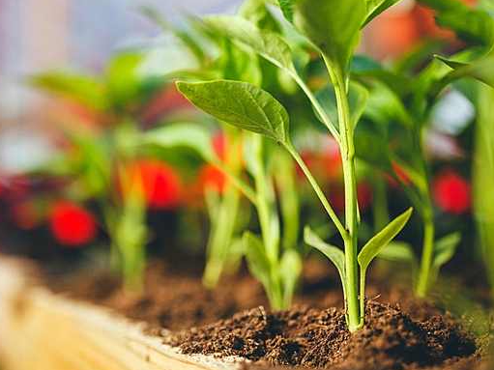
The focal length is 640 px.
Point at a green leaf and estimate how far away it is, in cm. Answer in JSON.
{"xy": [241, 106], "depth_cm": 25.6}
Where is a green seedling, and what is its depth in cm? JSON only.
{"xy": [257, 159], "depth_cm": 34.9}
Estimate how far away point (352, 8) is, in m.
0.218
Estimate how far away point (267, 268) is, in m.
0.322
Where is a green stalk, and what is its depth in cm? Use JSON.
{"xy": [349, 206], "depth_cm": 24.5}
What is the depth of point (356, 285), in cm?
24.8
